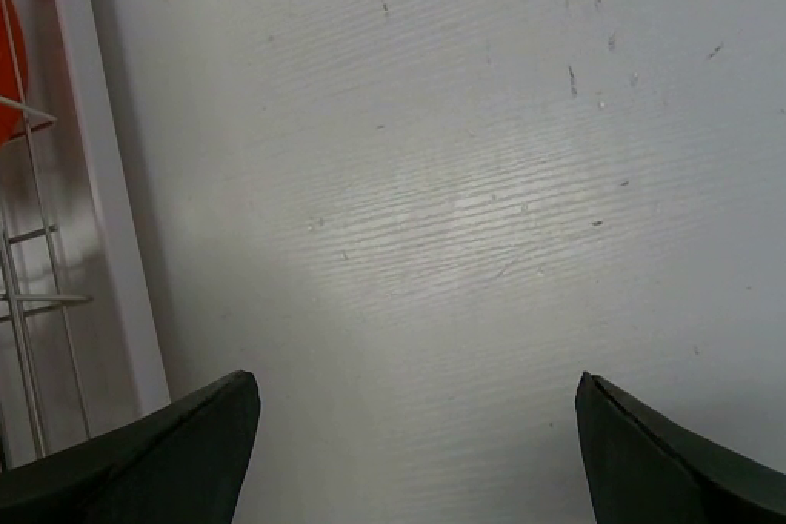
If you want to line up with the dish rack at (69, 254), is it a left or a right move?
Left
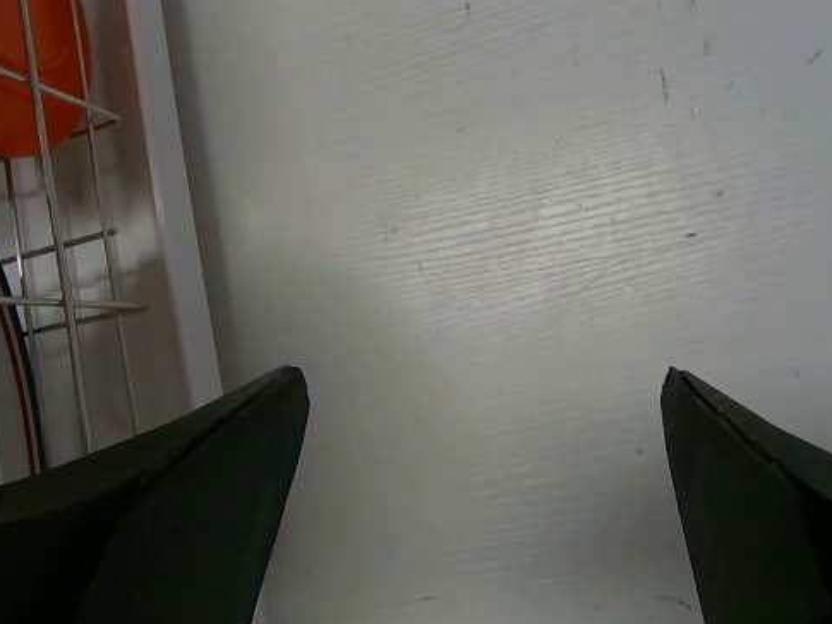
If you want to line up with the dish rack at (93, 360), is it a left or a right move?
Left
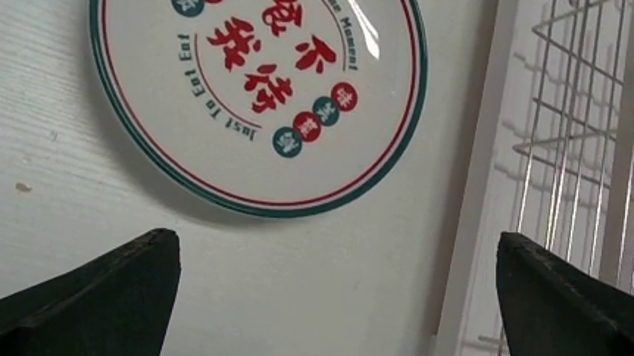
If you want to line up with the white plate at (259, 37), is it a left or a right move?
Left
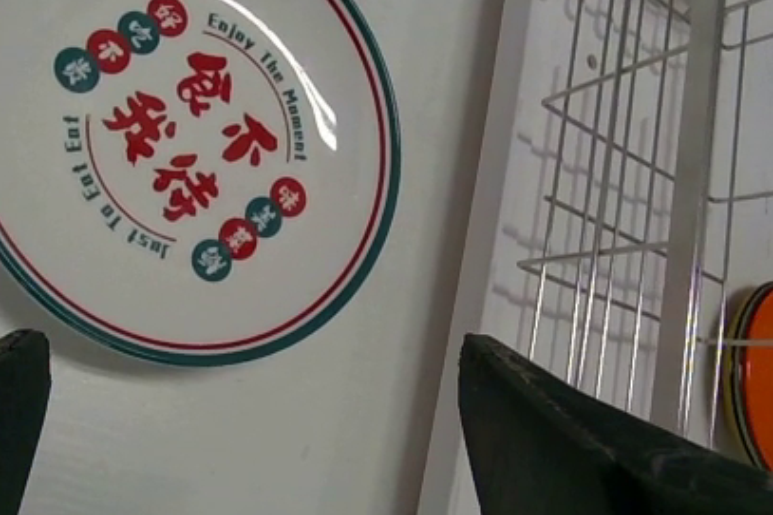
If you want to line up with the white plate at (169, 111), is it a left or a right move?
Left
